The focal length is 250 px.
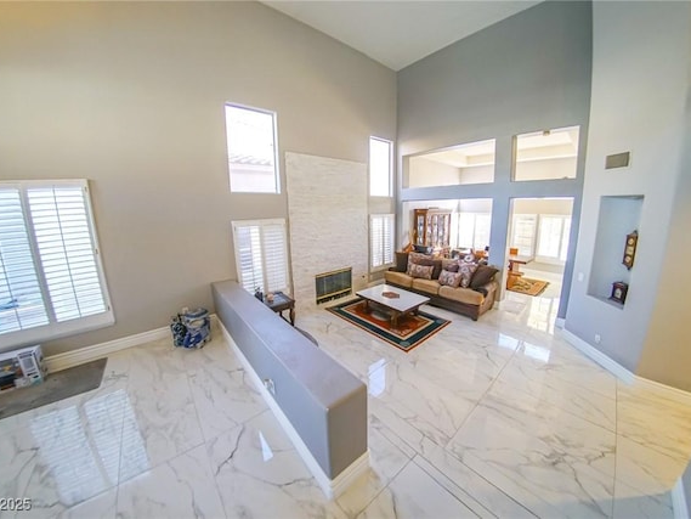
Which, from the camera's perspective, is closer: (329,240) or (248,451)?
(248,451)

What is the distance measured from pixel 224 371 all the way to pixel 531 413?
10.6 ft

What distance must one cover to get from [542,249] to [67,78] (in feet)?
34.6

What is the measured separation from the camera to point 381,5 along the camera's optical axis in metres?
4.03

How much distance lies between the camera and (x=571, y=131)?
4323 millimetres

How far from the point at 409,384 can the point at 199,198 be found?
3712mm

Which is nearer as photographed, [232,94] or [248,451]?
[248,451]

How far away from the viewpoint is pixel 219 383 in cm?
279

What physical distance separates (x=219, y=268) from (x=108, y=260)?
1251 millimetres

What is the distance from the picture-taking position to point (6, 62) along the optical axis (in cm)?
257

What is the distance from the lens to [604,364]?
3008mm

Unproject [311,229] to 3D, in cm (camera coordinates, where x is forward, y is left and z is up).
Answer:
(486, 63, 58)

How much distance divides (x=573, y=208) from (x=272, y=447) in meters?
5.10

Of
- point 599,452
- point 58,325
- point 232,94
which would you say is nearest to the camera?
point 599,452

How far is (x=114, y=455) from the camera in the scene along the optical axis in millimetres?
2017

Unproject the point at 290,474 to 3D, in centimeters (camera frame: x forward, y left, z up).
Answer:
(184, 39, -155)

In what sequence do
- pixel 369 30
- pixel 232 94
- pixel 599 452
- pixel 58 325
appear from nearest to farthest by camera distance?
pixel 599 452 → pixel 58 325 → pixel 232 94 → pixel 369 30

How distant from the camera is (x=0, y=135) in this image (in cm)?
260

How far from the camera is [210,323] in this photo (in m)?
3.97

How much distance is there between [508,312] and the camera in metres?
4.67

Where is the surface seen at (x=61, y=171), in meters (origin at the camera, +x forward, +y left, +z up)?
(2.87, 3.11, 0.96)

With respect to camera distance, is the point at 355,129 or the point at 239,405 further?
the point at 355,129

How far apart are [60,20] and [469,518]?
5.72m
